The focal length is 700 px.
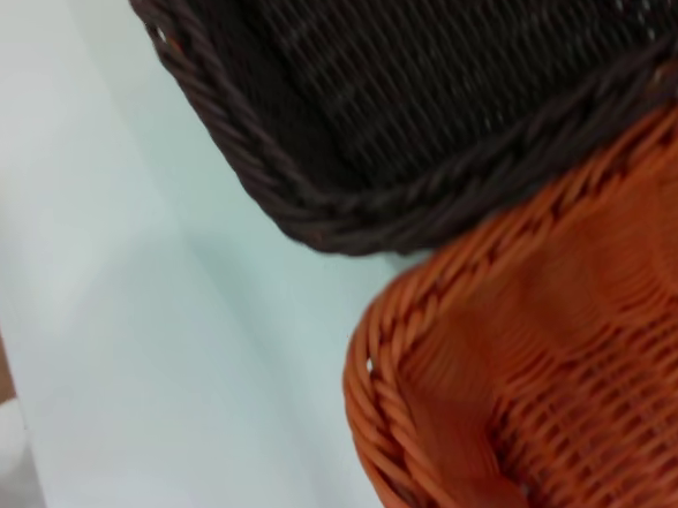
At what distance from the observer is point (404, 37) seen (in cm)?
30.4

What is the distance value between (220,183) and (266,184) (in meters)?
0.10

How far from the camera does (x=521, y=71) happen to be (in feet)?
0.95

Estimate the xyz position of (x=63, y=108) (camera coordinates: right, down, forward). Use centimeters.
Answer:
(-12.7, -6.7, 32.9)

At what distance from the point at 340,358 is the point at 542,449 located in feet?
0.27

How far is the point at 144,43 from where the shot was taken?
33.2 cm

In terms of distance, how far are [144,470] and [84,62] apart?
0.19 meters

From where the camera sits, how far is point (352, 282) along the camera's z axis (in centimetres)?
27.9

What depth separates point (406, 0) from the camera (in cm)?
30.8

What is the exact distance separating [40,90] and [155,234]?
99mm

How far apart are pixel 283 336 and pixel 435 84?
123 mm

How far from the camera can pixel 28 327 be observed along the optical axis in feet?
0.97

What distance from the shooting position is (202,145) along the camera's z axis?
0.31 m

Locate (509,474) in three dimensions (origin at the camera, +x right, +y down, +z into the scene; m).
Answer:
(0.056, 0.072, 0.230)

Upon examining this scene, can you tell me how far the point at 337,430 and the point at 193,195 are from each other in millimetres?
118

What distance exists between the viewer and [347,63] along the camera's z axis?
30.5 cm

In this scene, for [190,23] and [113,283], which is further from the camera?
[113,283]

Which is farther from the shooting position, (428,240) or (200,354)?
(200,354)

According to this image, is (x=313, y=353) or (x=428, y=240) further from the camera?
(x=313, y=353)

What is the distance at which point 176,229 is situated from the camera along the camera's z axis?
0.981 feet

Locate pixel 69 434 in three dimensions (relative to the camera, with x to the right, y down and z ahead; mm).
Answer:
(-105, 71, 278)
